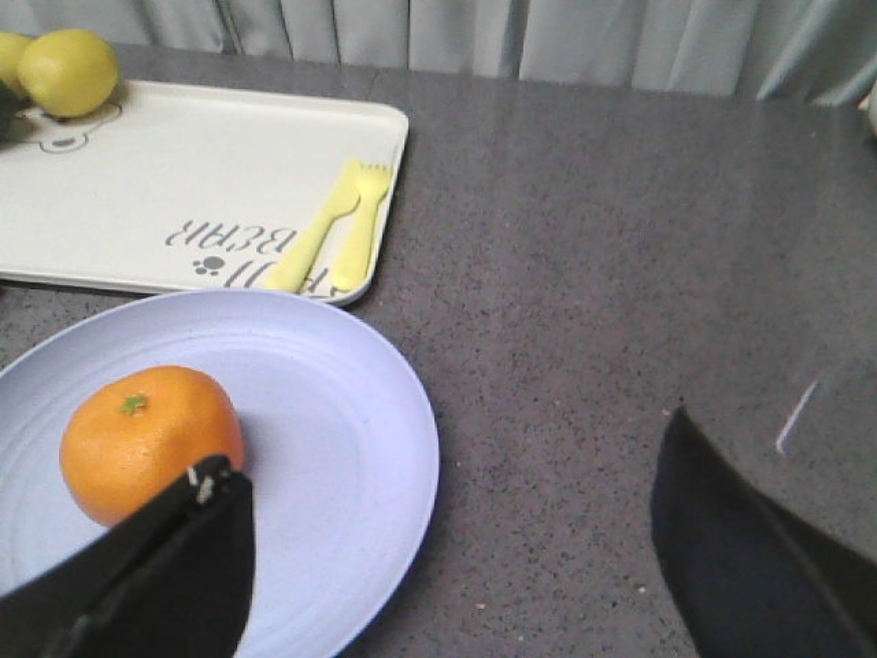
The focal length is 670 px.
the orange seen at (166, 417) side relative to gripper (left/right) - left
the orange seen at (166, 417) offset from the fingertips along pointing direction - 148 mm
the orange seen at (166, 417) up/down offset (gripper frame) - down by 67 mm
